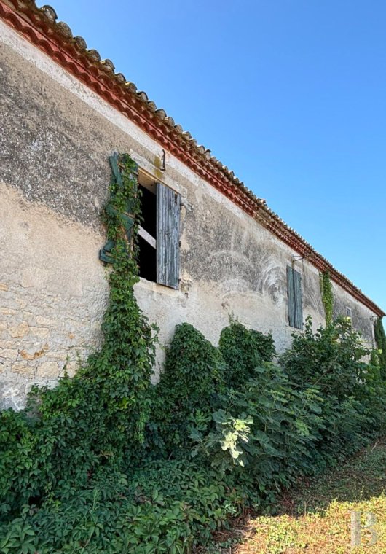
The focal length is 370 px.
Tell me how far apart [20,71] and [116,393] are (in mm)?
3762

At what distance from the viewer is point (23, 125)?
13.4 feet

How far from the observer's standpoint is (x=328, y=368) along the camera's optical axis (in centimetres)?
743

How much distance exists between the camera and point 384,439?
27.1ft

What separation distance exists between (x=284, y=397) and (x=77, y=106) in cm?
510

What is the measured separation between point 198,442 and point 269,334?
398 cm

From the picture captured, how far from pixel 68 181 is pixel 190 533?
4.01 metres

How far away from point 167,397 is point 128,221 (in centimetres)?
252

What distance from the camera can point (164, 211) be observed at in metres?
5.99

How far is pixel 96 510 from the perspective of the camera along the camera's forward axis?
11.0 feet

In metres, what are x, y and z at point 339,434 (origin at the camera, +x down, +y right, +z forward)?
(2.98, 2.79, 7.05)

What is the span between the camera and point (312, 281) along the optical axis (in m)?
11.9

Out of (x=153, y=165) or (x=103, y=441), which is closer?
(x=103, y=441)

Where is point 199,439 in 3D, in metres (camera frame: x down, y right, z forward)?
(1.93, 0.08, 4.42)

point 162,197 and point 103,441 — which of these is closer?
point 103,441

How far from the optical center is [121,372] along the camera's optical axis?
4.32 metres

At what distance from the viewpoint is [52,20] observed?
13.7 feet

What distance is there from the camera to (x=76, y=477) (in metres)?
3.79

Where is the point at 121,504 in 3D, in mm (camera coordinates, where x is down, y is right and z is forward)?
(2187, -689, 3564)

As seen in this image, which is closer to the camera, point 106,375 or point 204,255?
point 106,375

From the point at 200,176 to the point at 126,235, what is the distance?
2.62m
